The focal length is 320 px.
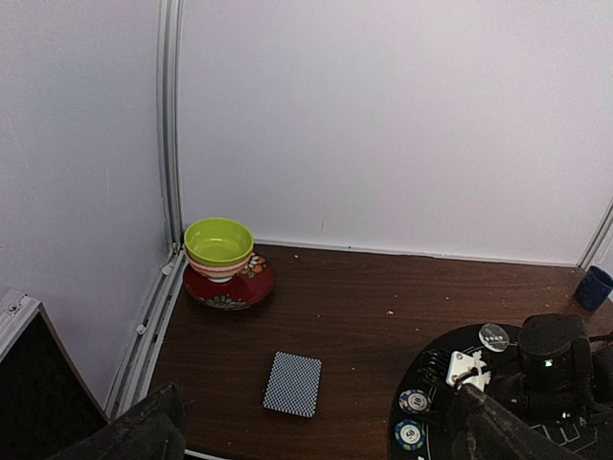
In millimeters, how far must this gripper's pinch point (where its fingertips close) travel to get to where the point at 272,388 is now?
310

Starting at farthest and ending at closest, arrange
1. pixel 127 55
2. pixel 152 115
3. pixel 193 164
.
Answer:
1. pixel 193 164
2. pixel 152 115
3. pixel 127 55

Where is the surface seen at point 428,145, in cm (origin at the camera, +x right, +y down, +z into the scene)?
(22.0, -18.3, 57.8)

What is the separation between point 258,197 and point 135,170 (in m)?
0.25

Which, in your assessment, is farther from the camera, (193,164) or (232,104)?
(193,164)

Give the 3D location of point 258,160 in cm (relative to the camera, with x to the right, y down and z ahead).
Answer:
(-10.5, -14.8, 58.3)

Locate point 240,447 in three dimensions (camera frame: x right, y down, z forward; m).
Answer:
(-0.084, 0.237, 0.312)

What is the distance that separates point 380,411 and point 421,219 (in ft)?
1.38

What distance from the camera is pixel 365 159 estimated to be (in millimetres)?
591

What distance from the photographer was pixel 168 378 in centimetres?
36.9

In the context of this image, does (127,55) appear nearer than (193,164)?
Yes

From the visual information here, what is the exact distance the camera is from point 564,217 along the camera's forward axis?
68.5 cm

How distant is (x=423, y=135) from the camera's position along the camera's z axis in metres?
0.57

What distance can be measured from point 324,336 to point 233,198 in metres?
0.32

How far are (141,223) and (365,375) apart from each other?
0.42m

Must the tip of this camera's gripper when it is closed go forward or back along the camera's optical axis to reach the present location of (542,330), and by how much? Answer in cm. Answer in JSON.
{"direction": "forward", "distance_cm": 15.1}

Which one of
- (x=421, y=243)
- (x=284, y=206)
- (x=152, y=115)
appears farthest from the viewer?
(x=421, y=243)

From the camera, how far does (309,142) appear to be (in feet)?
1.87

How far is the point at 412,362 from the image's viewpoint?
0.45 m

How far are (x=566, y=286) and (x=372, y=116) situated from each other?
679 mm

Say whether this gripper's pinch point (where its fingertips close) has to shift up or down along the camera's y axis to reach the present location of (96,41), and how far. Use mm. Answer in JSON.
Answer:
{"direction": "up", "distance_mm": 277}

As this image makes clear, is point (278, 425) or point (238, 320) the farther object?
point (238, 320)

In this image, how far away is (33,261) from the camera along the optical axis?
0.718 ft

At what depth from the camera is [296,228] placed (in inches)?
26.16

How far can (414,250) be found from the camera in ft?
2.32

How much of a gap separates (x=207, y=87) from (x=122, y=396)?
0.51 m

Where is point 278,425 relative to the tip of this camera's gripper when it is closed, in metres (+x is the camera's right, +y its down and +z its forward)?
(-0.045, 0.170, 0.251)
